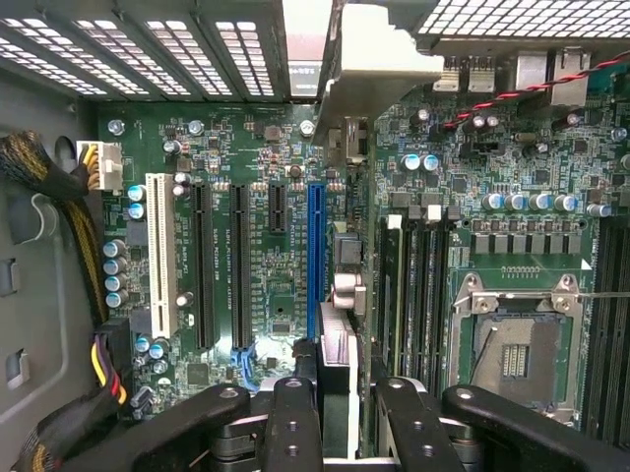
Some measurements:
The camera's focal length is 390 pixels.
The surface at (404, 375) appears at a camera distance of 22 centimeters.
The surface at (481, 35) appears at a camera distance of 17 centimeters.
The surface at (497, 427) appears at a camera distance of 9 centimeters.
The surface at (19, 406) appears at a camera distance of 16 centimeters.
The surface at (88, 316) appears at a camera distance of 21 centimeters.
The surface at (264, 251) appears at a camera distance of 21 centimeters.
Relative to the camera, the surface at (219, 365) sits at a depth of 22 centimeters.
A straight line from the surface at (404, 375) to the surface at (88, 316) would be 18 centimeters long.
